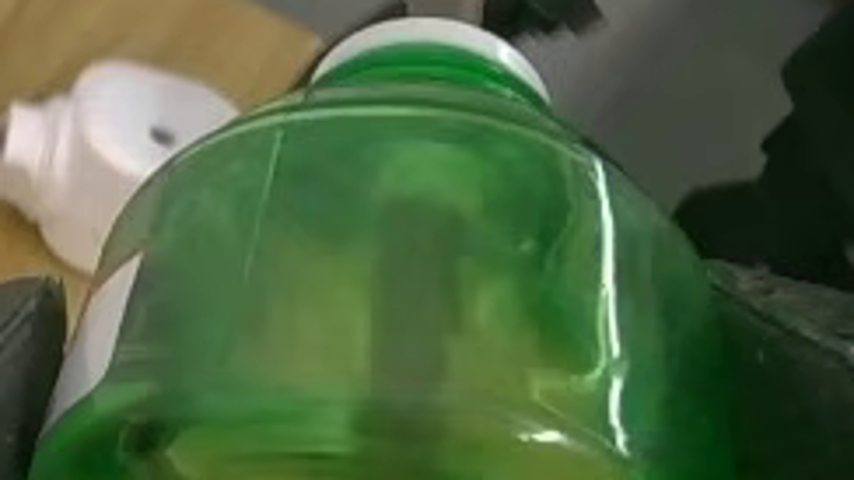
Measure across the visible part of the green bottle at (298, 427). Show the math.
Physical size ≈ 4.1 cm
Endpoints: (38, 453), (721, 385)
Size in the image = √((721 - 38)² + (453 - 385)²) = 686 px
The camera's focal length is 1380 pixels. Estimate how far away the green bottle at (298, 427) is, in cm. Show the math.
Depth = focal length · physical size / size in the image = 1380 · 4.1 / 686 = 8.2 cm
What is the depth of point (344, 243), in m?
0.08
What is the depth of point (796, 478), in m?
0.08
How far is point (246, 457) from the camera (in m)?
0.07
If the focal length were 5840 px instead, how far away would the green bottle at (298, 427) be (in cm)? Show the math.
Depth = focal length · physical size / size in the image = 5840 · 4.1 / 686 = 34.9 cm
